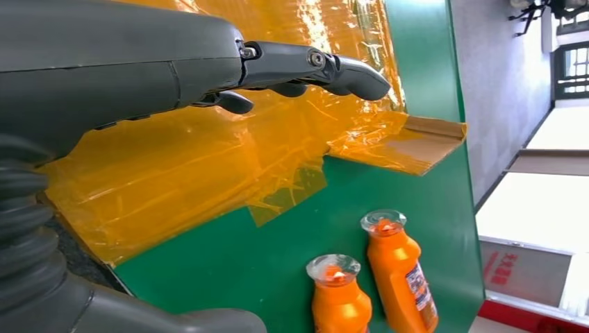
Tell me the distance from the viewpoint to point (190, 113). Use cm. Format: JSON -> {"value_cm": 25.5}
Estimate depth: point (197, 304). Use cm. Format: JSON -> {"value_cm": 26.3}
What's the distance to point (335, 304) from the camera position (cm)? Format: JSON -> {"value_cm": 32.2}
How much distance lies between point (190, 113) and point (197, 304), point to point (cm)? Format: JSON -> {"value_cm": 16.7}
